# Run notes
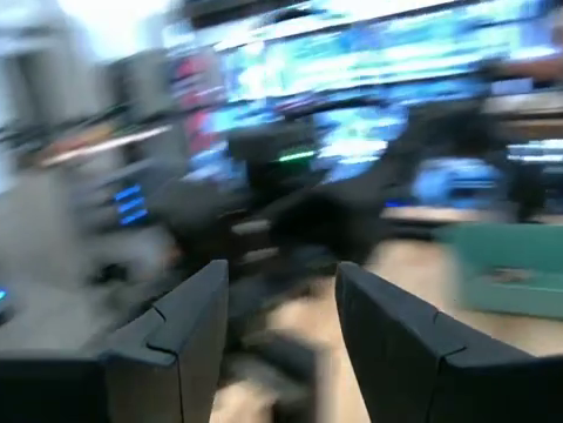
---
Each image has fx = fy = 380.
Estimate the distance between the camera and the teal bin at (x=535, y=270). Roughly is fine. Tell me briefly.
It's about 61 cm away.

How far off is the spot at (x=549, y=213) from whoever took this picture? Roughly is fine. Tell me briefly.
Depth: 68 cm.

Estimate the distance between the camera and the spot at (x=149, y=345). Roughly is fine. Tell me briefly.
Approximately 6 cm.

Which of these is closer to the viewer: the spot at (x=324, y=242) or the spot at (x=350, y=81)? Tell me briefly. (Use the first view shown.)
The spot at (x=324, y=242) is closer.

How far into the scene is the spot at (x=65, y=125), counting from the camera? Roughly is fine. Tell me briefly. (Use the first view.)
It's roughly 340 cm from the lens.

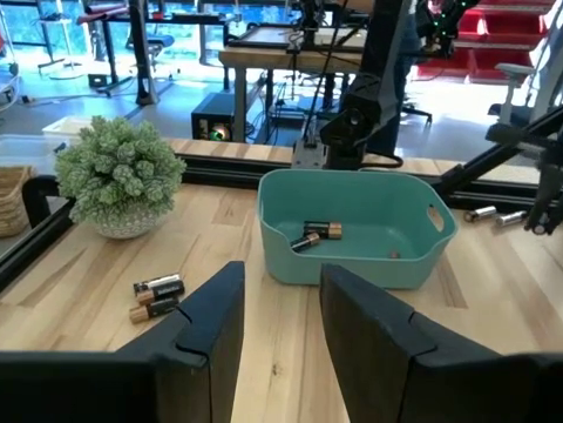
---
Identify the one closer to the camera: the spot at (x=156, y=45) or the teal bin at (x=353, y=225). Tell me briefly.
Looks like the teal bin at (x=353, y=225).

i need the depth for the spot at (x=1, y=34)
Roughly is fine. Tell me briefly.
Roughly 370 cm from the viewpoint.

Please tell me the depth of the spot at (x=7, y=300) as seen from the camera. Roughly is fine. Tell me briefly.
37 cm, roughly.

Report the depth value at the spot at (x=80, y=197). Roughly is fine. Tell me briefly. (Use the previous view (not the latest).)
Roughly 324 cm from the viewpoint.

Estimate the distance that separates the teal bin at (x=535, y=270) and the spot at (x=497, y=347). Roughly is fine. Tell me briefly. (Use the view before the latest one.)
Around 66 cm.

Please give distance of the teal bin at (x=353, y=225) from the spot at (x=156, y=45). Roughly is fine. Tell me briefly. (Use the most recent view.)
Somewhere around 421 cm.

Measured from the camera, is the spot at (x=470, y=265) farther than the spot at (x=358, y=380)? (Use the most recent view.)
yes

